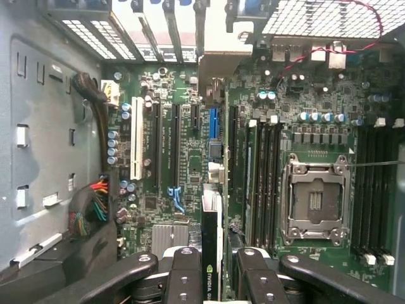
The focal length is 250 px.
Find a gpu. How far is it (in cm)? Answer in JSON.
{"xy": [212, 247], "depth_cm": 12.6}
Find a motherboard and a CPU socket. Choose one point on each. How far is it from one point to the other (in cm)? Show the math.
Motherboard: at (170, 164), depth ≈ 27.1 cm
CPU socket: at (313, 199), depth ≈ 27.4 cm
Gap across the image ≈ 16.3 cm
Depth gap = 27.4 - 27.1 = 0.3 cm
Total distance = √(gap across the image² + depth gap²) = √(16.3² + 0.3²) = 16.3 cm
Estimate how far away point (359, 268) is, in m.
0.28
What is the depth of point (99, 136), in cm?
26.5
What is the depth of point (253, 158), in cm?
26.8
